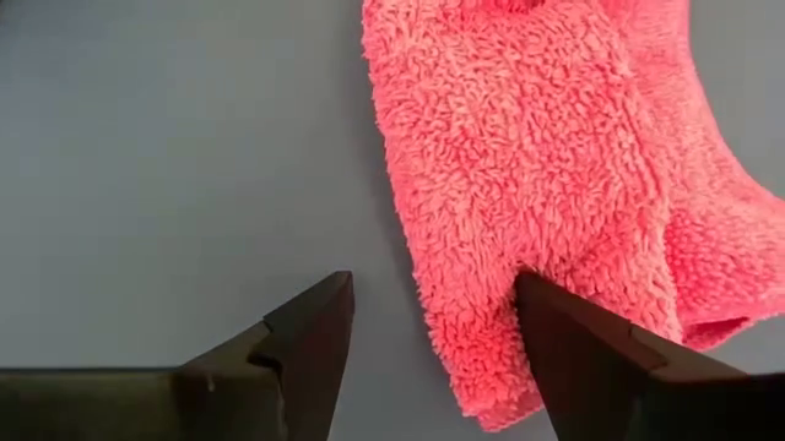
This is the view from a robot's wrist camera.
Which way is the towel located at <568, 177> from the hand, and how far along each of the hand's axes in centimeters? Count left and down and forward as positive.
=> [-3.6, -3.0, 0.8]
